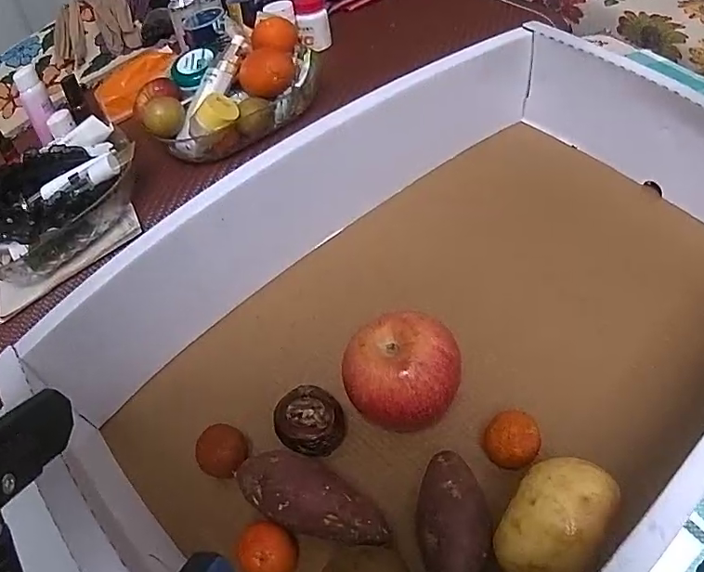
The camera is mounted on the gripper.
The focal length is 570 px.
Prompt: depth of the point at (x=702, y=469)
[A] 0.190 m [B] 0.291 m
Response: A

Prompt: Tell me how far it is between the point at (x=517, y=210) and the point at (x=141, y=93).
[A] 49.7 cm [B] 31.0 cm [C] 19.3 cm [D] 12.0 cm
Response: A

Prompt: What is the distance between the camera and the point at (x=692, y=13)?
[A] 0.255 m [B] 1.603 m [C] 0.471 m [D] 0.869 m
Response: D

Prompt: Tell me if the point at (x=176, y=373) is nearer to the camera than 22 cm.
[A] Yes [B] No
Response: B

